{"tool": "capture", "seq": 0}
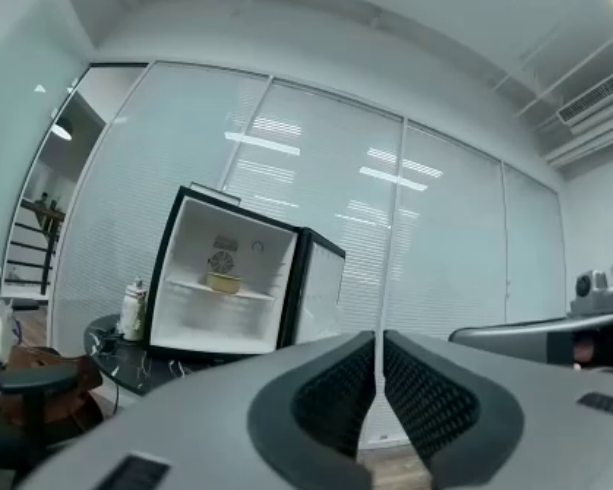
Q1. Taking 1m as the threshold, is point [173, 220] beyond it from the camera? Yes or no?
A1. No.

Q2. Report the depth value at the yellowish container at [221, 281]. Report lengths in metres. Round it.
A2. 0.7m.

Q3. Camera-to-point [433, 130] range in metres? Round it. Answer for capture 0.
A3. 1.5m.

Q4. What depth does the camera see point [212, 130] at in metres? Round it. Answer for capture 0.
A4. 1.4m.

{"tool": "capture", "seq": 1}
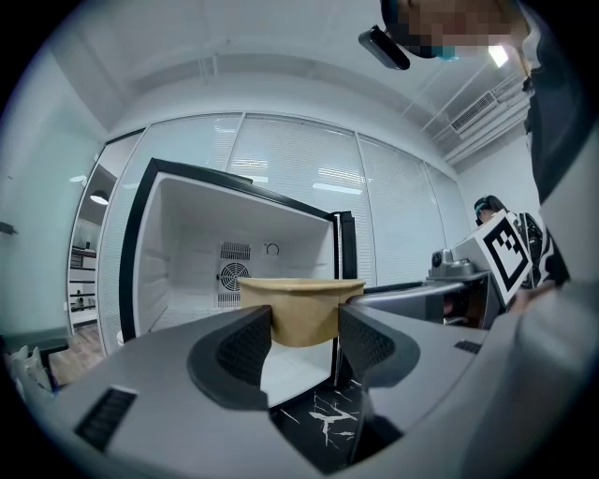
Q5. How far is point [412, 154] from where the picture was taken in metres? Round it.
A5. 1.3m.

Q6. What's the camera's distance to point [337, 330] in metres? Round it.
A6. 0.1m.

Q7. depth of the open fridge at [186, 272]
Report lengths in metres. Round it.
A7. 0.3m.

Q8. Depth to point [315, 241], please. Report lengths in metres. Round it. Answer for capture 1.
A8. 0.4m.

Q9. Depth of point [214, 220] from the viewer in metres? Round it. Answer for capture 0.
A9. 0.8m.

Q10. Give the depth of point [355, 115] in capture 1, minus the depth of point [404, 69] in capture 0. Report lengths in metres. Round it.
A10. -0.3m.

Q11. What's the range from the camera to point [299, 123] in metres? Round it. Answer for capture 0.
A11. 1.4m.

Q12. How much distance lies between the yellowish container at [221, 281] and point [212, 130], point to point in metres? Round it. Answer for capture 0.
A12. 1.1m.

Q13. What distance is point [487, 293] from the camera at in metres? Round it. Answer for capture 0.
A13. 1.3m.

